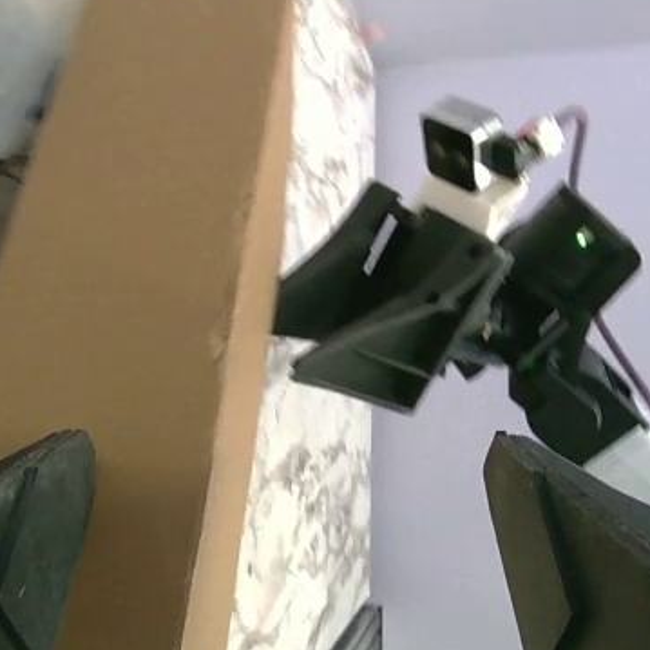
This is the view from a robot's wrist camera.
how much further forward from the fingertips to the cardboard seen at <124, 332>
3.4 cm.

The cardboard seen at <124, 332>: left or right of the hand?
Left.

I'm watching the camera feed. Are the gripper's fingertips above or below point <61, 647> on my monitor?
Above.

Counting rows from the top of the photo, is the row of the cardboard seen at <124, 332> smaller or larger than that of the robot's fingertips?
Smaller.

